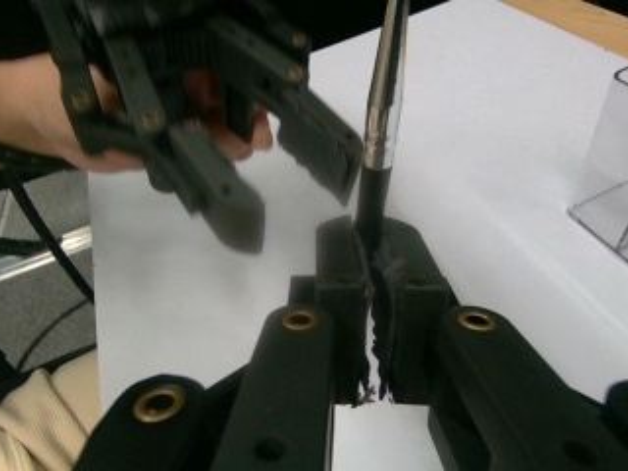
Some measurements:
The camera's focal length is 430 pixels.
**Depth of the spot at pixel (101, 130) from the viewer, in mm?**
144

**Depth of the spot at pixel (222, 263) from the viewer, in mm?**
316

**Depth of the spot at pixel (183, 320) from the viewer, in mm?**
290

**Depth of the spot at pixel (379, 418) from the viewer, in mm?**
224

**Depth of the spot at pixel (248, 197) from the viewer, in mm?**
121

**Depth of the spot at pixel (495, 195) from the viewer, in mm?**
308

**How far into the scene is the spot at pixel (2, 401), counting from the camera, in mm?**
361

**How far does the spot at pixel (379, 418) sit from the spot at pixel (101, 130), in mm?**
188

